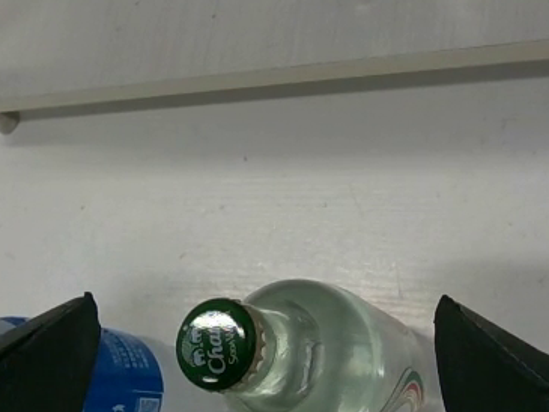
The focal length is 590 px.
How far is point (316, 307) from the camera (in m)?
0.211
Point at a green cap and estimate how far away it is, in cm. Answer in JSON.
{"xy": [220, 345], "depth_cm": 17.0}
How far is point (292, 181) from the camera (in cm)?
37.2
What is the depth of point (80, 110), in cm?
47.5
